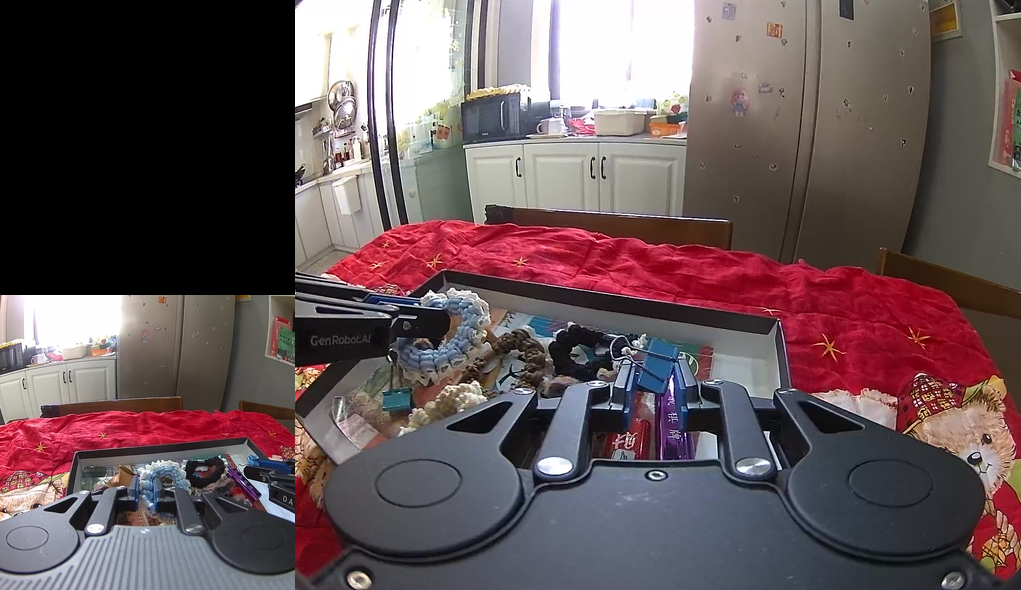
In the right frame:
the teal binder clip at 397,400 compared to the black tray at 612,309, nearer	The teal binder clip
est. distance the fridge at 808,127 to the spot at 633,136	886 mm
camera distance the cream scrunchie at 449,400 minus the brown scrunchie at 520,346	-59 mm
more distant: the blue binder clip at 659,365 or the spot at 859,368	The spot at 859,368
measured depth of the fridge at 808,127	998 mm
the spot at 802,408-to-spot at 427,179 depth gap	1567 mm
